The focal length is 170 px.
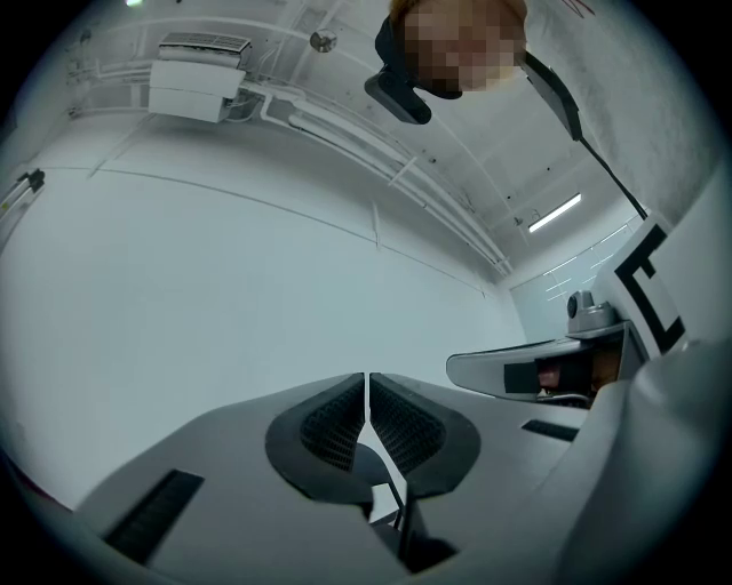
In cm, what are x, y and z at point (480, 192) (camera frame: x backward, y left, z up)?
(-277.8, -225.2, 194.5)

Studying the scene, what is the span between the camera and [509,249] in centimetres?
358.2

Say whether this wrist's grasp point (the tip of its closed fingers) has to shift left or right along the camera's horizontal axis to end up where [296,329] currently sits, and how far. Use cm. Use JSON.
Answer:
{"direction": "left", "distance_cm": 38.5}

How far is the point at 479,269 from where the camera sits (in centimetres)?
329.7

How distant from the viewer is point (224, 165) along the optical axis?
0.920 m

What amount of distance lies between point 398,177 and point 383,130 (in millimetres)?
749

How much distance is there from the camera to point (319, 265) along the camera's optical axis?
43.80 inches

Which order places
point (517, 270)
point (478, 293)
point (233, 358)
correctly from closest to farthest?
point (233, 358) → point (478, 293) → point (517, 270)

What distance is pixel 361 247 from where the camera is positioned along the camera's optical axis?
4.668 feet

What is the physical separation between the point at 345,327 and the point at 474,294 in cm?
241.1

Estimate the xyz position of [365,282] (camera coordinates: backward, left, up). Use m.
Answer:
(-1.290, 0.012, 0.058)

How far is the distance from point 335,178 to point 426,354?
1921mm

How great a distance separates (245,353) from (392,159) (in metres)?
1.896

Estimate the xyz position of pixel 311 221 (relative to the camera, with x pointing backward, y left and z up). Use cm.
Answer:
(-121.4, 41.6, 52.4)

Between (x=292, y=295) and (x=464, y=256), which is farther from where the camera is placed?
(x=464, y=256)

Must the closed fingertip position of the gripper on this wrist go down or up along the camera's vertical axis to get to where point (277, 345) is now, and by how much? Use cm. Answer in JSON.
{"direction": "down", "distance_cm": 22.4}

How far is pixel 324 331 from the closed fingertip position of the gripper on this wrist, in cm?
91.0

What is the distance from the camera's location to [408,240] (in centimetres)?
192.1

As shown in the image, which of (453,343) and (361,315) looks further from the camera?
(453,343)

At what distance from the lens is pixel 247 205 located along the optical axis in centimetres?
94.8

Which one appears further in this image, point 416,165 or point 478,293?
point 478,293

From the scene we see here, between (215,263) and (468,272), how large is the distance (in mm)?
3258

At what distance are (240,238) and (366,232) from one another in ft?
3.354

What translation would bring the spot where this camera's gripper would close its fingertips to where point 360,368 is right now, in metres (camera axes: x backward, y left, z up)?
(-0.894, 0.046, -0.427)

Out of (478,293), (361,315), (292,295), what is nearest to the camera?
(292,295)

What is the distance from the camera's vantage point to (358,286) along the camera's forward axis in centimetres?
124.0

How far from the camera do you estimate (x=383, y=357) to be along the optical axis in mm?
1131
